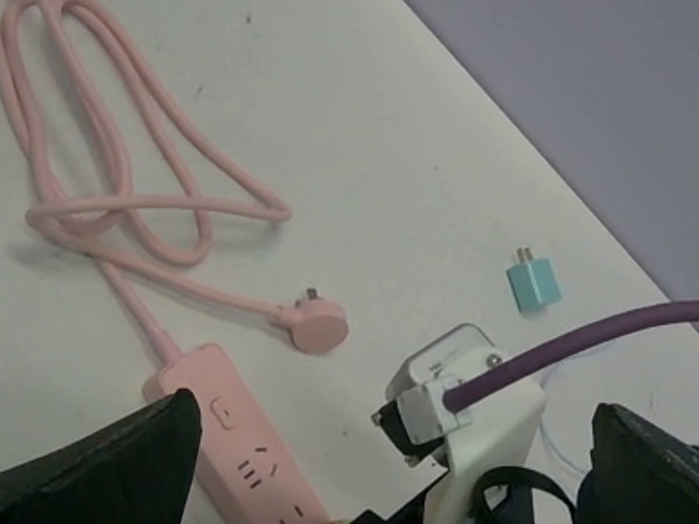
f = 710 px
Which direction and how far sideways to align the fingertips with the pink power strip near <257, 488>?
8.6 centimeters left
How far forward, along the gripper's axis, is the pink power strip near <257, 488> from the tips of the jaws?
9.9 centimeters
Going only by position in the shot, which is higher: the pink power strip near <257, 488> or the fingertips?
the fingertips
